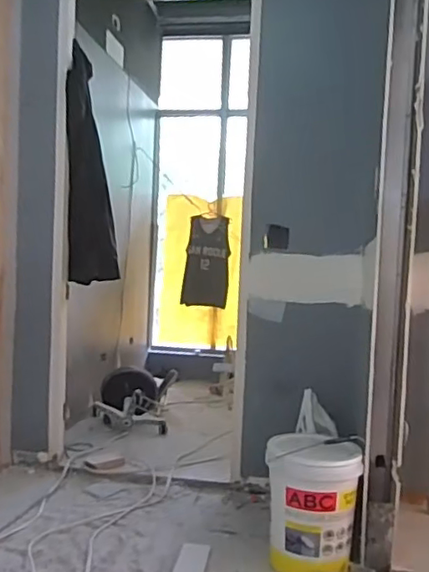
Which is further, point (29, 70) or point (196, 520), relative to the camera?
point (29, 70)

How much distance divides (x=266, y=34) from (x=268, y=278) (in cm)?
97.9

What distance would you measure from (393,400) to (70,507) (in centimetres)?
125.8

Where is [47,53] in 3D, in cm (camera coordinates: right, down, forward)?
(-69.8, -97.1, 239.9)

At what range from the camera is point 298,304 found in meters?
2.278

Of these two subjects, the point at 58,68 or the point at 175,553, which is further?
the point at 58,68

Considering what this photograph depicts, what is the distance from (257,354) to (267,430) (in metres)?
0.311

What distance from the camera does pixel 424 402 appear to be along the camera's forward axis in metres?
2.129

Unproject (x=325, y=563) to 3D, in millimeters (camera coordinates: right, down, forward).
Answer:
(330, 822, 1656)

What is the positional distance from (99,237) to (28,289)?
0.389 meters

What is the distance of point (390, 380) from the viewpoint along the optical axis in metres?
1.767

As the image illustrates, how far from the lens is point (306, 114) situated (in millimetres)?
2247

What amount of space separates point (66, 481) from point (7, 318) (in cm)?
73.8

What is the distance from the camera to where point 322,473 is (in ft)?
5.550

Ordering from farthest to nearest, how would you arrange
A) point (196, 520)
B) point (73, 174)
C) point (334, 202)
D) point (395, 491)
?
point (73, 174), point (334, 202), point (196, 520), point (395, 491)

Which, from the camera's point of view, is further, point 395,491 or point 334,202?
point 334,202

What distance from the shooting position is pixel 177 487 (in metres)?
2.293

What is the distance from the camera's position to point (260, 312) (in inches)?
90.95

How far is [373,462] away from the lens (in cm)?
177.5

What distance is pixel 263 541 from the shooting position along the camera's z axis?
1.823 metres

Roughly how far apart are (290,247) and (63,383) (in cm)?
117.0

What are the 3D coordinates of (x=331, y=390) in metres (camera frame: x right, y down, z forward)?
(0.468, 0.416, 2.248)

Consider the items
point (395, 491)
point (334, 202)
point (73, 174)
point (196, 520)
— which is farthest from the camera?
point (73, 174)
